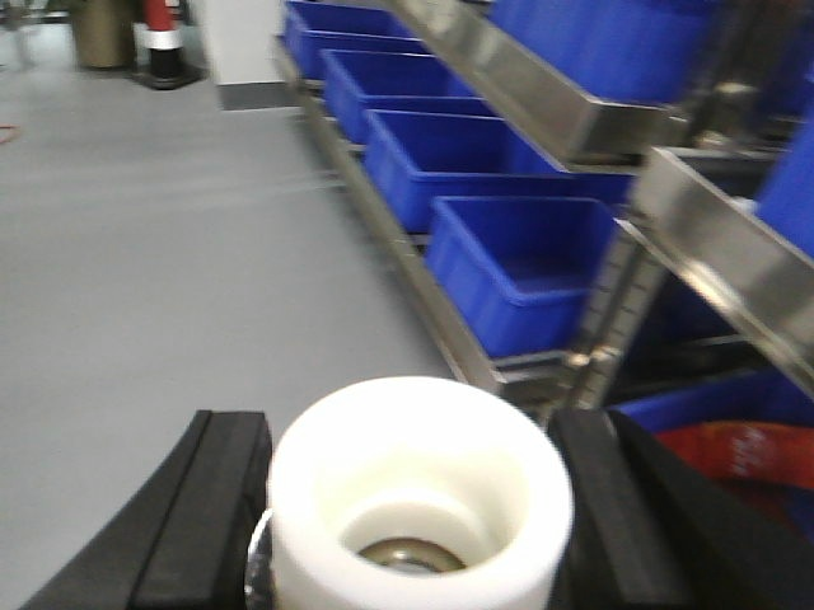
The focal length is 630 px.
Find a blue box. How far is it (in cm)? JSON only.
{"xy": [534, 259], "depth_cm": 154.1}
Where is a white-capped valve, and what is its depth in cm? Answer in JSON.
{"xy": [420, 465], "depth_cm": 11.7}
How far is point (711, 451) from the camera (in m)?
0.841
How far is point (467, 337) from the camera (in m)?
1.244
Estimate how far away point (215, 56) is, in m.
2.459
